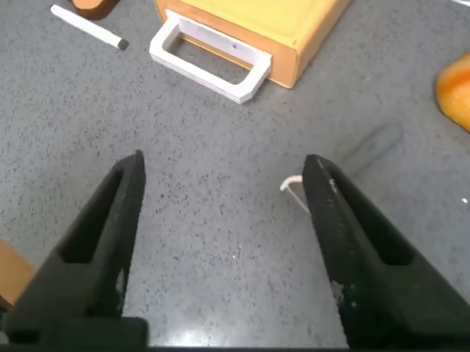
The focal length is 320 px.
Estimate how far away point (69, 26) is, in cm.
48.3
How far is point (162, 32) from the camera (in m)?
0.396
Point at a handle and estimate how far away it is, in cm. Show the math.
Location: (239, 92)
Edge pixels: (198, 82), (222, 33)
Size in pixels = sqrt((222 - 198)^2 + (82 - 33)^2) = 55 px
True size: about 6.3 cm
Distance = focal length * true size / size in pixels = 320 * 6.3 / 55 = 36.7 cm
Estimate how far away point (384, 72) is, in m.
0.377
